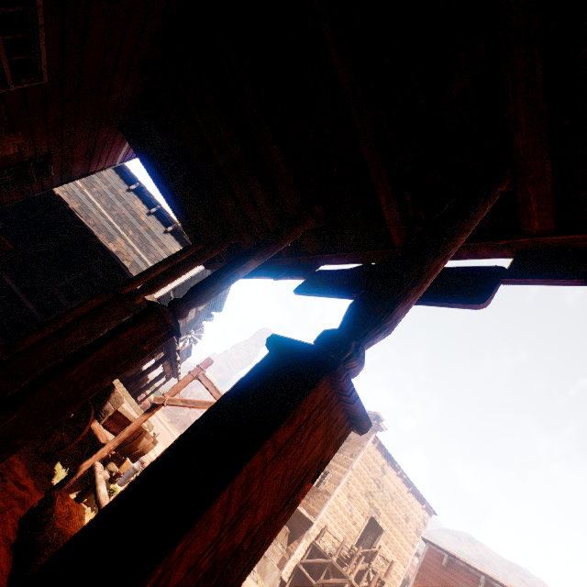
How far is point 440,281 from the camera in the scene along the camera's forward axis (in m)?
2.37

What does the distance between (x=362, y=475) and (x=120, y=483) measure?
58.3 feet

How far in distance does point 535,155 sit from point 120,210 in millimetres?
14872

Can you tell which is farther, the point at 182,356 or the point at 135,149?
the point at 182,356

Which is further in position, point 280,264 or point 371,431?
point 371,431

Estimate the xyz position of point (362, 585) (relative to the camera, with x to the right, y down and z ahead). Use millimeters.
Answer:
(4037, 17029, 17109)

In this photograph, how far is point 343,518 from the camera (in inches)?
770

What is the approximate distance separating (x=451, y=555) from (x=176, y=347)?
16.3 meters

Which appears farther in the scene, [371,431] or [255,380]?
[371,431]

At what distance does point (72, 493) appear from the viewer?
5.60 m

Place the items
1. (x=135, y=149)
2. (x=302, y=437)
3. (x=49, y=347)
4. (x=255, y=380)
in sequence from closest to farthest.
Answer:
1. (x=302, y=437)
2. (x=255, y=380)
3. (x=49, y=347)
4. (x=135, y=149)

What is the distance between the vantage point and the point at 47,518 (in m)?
3.66

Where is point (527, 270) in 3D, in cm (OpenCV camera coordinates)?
(157, -16, 196)

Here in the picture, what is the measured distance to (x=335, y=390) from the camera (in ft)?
3.03

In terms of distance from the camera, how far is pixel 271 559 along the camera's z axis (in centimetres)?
1748

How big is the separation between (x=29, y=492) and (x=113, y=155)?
7130mm

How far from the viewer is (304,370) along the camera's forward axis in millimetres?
915

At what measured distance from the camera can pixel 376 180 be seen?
271 centimetres

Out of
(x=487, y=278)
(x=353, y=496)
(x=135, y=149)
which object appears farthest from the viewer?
(x=353, y=496)

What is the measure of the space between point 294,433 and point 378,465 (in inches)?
984

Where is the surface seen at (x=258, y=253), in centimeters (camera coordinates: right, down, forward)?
(-37, -42, 311)

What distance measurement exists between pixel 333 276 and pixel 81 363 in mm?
2462

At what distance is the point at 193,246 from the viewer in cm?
636
